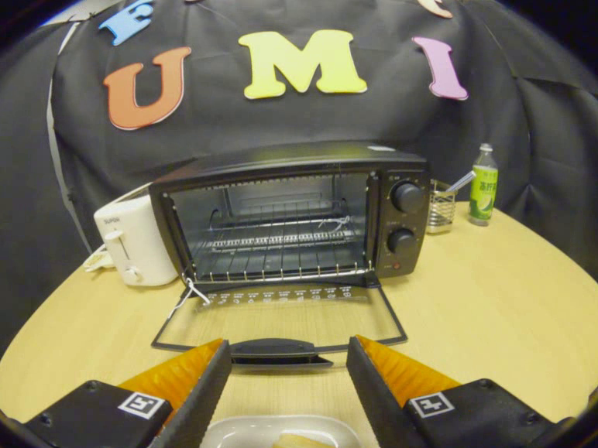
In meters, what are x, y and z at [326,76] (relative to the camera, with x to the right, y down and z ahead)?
(0.082, -0.497, 0.597)

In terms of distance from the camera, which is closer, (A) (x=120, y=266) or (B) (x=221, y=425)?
(B) (x=221, y=425)

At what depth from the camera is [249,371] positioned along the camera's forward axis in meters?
0.21

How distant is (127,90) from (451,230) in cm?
100.5

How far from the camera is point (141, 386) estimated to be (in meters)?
0.07

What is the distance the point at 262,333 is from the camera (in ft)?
0.90

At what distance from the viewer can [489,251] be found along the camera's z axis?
1.190 feet

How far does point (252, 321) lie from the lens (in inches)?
11.59

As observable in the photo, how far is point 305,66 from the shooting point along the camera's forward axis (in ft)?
1.91

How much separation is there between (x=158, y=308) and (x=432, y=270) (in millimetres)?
437

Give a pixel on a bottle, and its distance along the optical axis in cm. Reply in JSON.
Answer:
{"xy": [483, 186], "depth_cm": 43.0}

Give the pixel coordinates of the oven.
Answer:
(292, 210)

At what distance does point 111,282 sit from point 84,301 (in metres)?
0.08

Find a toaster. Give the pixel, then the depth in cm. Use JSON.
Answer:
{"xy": [131, 242], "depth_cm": 31.1}

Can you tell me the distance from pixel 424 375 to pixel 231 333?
253 millimetres

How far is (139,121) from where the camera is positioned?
576 mm

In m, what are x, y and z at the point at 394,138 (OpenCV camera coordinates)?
(0.284, -0.299, 0.664)

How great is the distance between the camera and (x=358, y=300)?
314mm

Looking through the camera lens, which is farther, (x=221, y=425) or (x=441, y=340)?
(x=441, y=340)

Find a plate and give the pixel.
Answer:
[230,446]

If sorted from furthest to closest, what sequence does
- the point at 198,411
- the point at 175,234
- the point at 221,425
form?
the point at 175,234, the point at 221,425, the point at 198,411

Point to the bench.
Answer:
(503, 311)
